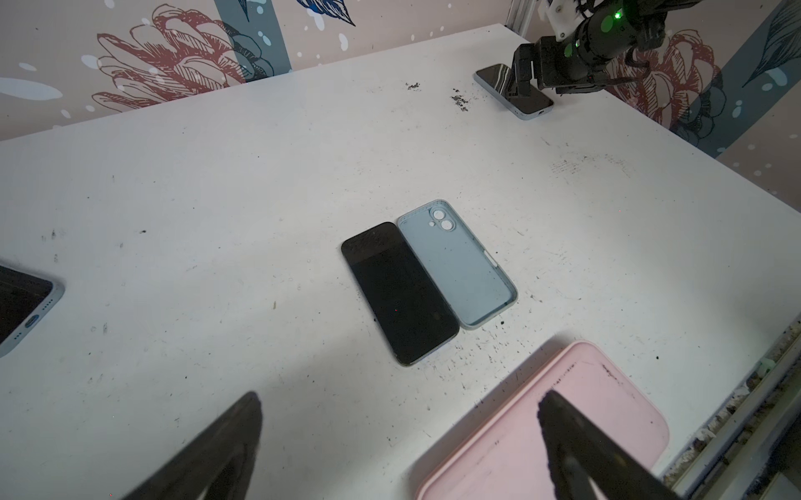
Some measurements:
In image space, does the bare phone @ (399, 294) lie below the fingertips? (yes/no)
No.
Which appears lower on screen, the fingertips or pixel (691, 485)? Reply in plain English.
Pixel (691, 485) is lower in the image.
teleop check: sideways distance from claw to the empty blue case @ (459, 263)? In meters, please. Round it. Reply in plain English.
0.07 meters to the right or so.
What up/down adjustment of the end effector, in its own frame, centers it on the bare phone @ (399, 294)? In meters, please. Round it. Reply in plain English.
The gripper should go 0.09 meters down.
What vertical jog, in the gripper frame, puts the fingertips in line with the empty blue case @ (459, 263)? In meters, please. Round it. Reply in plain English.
Go 0.08 meters down.
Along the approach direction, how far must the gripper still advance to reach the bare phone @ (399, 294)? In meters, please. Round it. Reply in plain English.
0.18 meters or so.
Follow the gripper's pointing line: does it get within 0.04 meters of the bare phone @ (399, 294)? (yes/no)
no
